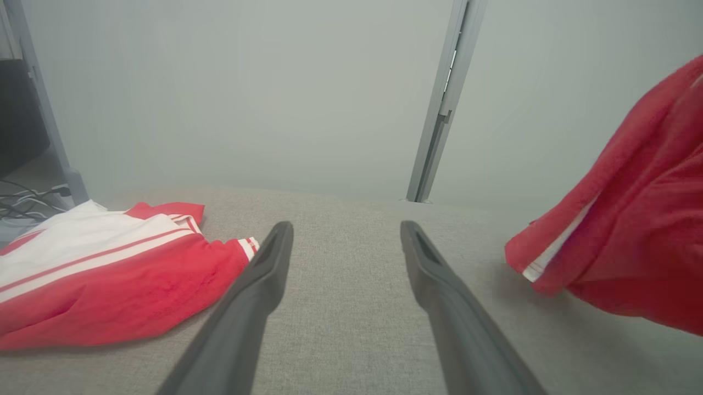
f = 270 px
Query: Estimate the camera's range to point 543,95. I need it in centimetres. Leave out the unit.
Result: 69.1
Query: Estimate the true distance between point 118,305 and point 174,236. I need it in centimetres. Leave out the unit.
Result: 8.3
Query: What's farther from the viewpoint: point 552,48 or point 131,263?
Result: point 552,48
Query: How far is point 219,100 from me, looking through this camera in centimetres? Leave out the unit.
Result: 64.0
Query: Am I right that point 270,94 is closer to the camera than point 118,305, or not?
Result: No
